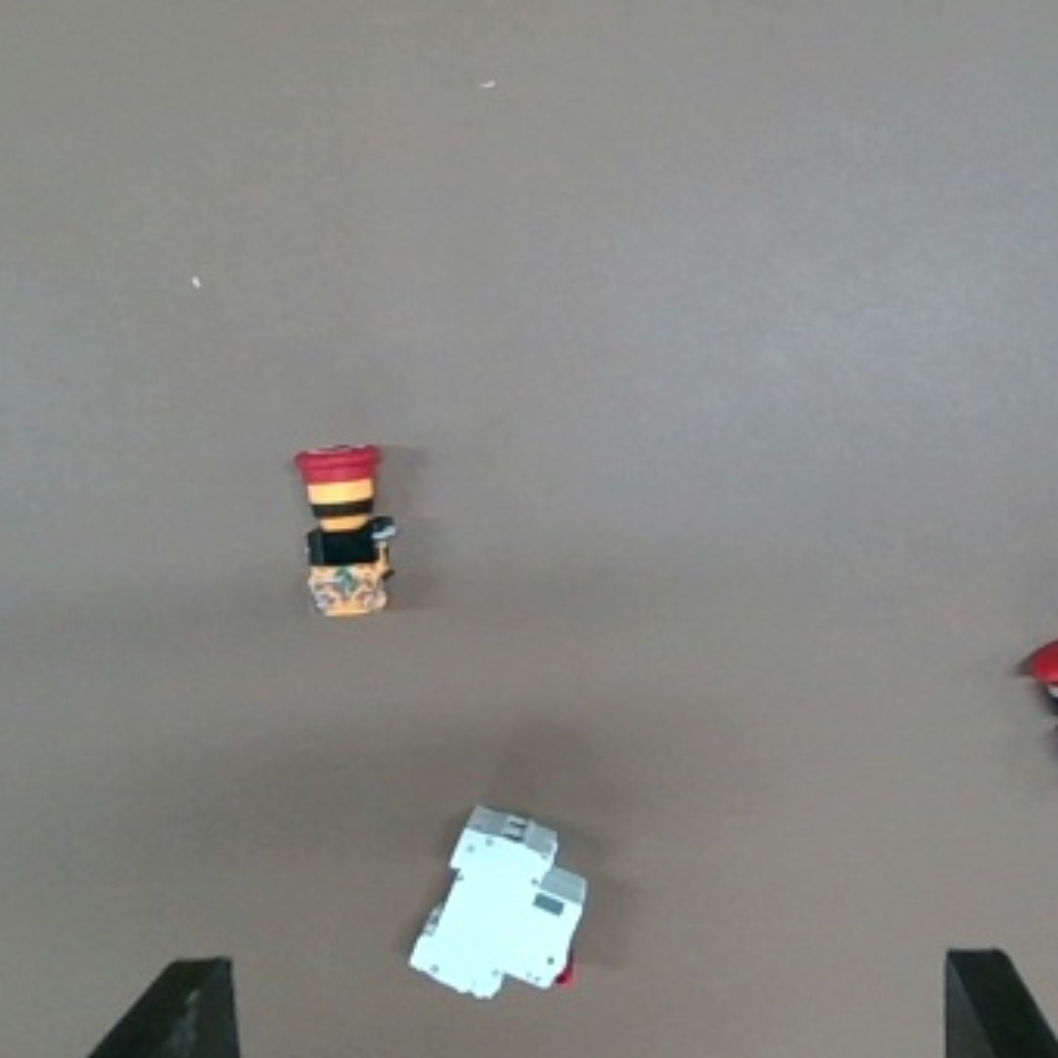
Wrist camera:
Prompt: Check this for me: is the white boxy circuit breaker wider than 0.04 m? (Y/N)
Response: Y.

Prompt: To drag the striped orange-and-red button switch across to the white boxy circuit breaker, does it go up or down in the image?
Response: down

Prompt: Should the striped orange-and-red button switch be slid right or left to be centred horizontally, assuming the camera doesn't move?
Response: right

